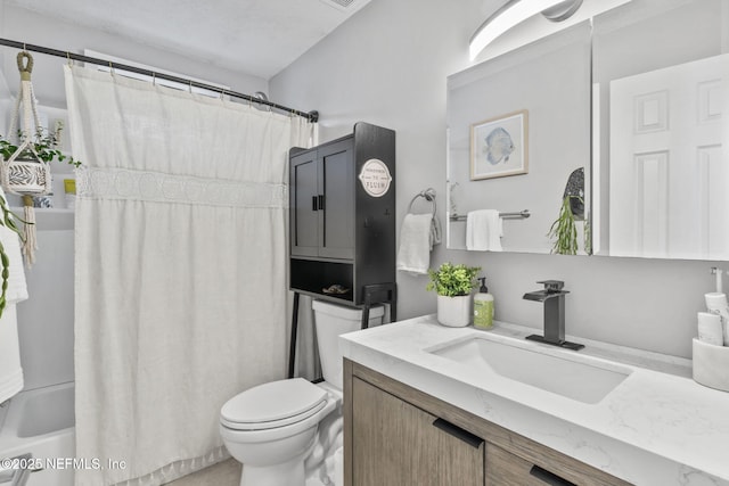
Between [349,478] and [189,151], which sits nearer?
[349,478]

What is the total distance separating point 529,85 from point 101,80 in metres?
1.84

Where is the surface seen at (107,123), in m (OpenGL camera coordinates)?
(-1.20, 0.56, -1.70)

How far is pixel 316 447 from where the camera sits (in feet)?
5.85

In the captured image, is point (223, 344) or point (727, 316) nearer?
point (727, 316)

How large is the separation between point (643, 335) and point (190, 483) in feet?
6.89

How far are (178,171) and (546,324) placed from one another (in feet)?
5.99

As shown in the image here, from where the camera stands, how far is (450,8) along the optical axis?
155 cm

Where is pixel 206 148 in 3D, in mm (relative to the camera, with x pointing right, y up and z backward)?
(-858, 514, -1974)

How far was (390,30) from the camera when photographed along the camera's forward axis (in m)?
1.84

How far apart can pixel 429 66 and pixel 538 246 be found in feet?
3.13

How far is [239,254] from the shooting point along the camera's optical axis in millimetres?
2076

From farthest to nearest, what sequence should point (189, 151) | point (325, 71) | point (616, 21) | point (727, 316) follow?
point (325, 71)
point (189, 151)
point (616, 21)
point (727, 316)

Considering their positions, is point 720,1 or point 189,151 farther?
point 189,151

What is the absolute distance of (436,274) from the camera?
1447 millimetres

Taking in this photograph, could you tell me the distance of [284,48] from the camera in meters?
2.40

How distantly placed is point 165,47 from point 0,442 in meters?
2.32

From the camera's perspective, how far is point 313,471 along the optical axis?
1.74 m

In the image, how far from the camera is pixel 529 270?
4.35ft

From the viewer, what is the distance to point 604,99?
3.58ft

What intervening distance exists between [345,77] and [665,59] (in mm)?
1546

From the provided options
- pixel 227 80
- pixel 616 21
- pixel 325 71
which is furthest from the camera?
pixel 227 80

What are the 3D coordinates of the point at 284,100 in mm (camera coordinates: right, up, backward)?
(-600, 1064, -2713)
